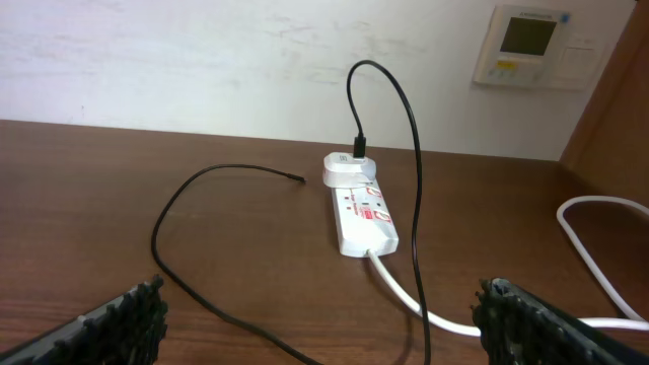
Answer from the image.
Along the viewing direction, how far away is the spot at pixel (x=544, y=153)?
26 in
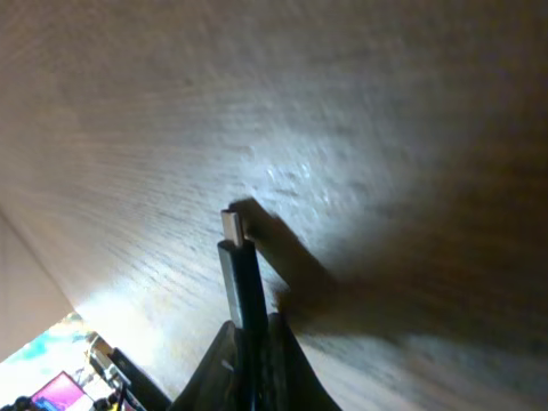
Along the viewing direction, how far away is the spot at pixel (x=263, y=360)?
3 in
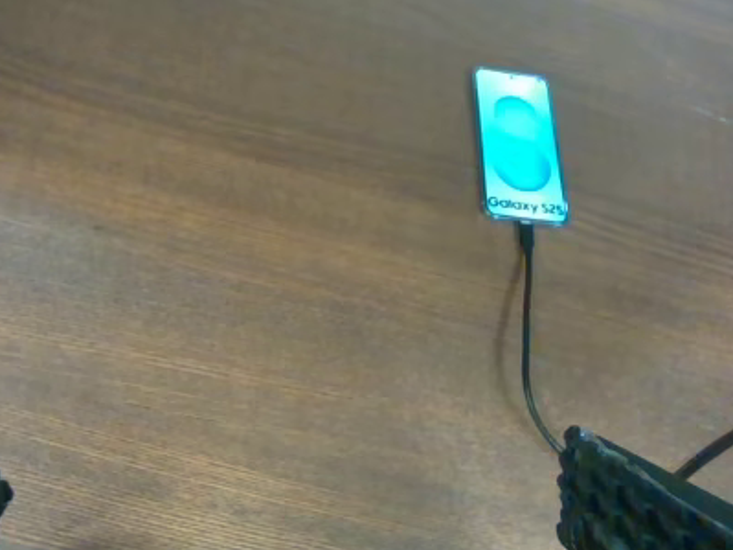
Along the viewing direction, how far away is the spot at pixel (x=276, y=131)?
18 in
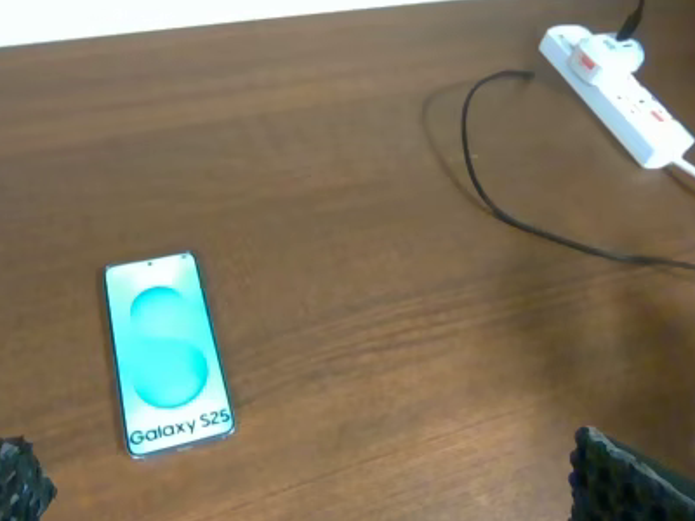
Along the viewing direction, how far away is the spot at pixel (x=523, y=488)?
15 in
